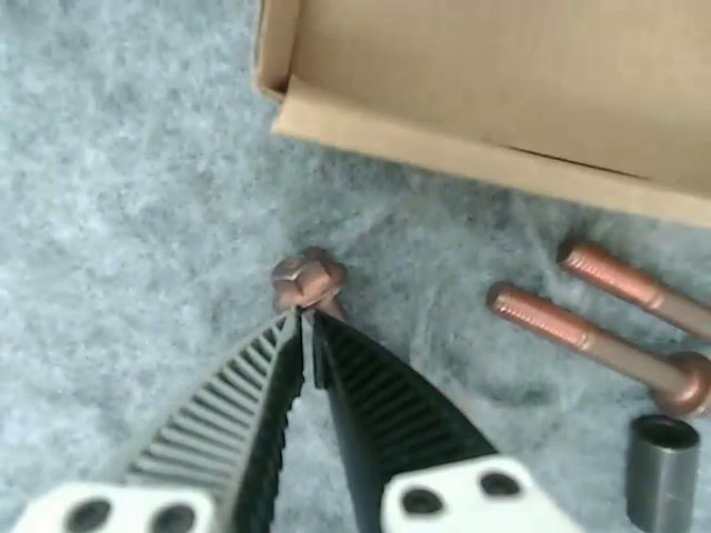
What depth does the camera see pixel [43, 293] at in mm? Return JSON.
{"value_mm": 143}

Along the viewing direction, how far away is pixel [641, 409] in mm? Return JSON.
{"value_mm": 162}

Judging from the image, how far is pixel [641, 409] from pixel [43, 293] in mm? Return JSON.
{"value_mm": 185}

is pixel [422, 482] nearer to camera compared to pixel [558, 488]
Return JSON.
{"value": true}

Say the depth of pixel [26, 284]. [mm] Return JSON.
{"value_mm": 142}

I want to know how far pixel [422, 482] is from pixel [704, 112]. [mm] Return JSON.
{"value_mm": 130}

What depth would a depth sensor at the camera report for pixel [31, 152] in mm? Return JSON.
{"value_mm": 132}

